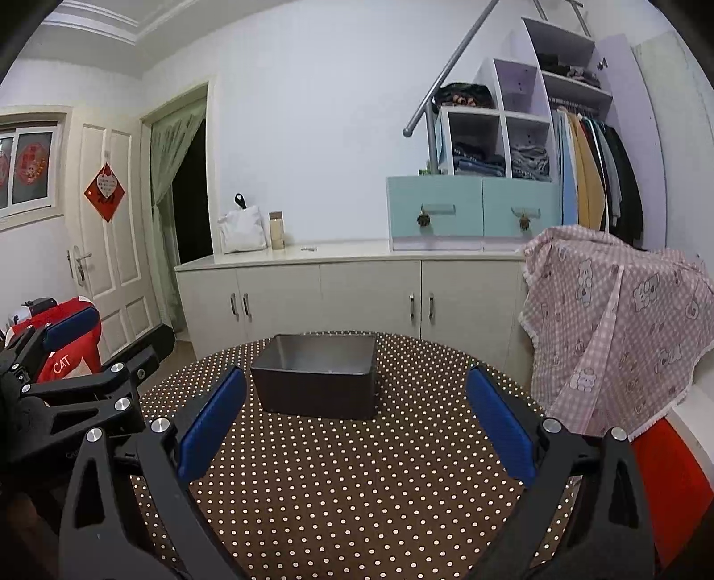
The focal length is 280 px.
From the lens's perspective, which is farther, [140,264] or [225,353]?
[140,264]

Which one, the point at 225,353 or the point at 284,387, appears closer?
the point at 284,387

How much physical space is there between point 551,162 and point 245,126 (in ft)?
5.268

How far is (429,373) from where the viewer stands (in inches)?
14.77

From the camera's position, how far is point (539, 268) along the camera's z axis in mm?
825

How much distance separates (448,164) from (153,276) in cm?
223.5

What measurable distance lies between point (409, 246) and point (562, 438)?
1.015 meters

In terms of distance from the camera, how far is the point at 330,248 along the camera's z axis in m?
1.243

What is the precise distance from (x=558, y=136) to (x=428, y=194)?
65.9 cm

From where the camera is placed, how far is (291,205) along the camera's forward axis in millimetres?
1416

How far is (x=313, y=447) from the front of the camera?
0.839 feet

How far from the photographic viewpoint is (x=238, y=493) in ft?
0.622

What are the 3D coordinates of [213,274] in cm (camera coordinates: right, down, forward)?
(-62.7, -7.9, 110.9)

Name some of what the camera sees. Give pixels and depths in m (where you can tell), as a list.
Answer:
- dark rectangular metal box (318, 383): 0.286 m
- pink checked cloth (616, 312)
- brown polka-dot cloth (357, 482): 0.210 m

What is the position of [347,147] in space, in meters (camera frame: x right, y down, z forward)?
(-0.040, -0.736, 1.282)

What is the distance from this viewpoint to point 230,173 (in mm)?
1429

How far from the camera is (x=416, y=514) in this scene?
0.556 feet

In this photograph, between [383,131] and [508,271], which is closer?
[508,271]
